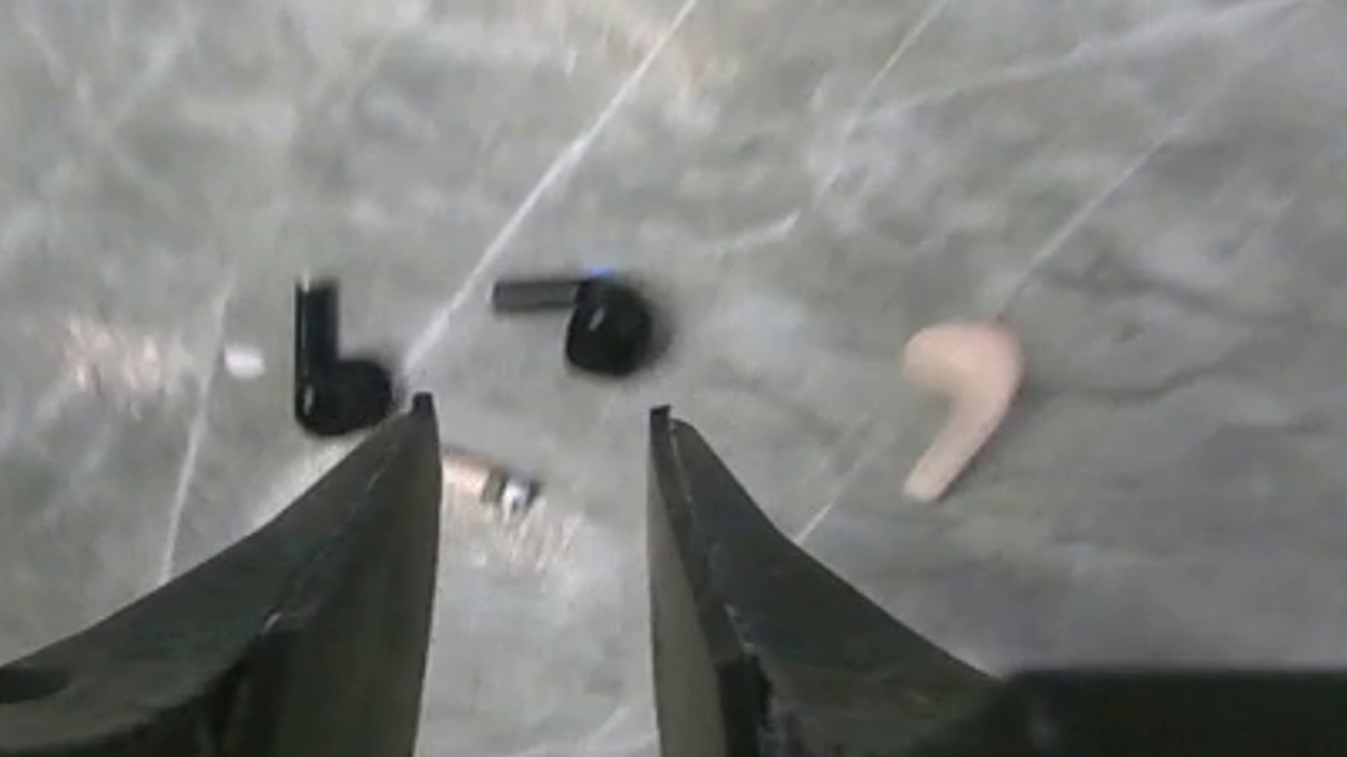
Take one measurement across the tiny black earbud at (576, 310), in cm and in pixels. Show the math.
Real size ~ 1.6 cm
Endpoints: (576, 279), (576, 366)
Size in pixels = 366 - 279 = 87 px
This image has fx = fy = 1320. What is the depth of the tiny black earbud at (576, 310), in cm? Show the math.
Depth = focal length * real size / size in pixels = 1320 * 1.6 / 87 = 24.3 cm
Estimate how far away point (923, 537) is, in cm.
22.5
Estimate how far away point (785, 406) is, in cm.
23.1
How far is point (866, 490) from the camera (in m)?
0.23
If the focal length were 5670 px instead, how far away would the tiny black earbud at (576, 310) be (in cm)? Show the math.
Depth = focal length * real size / size in pixels = 5670 * 1.6 / 87 = 104.3 cm
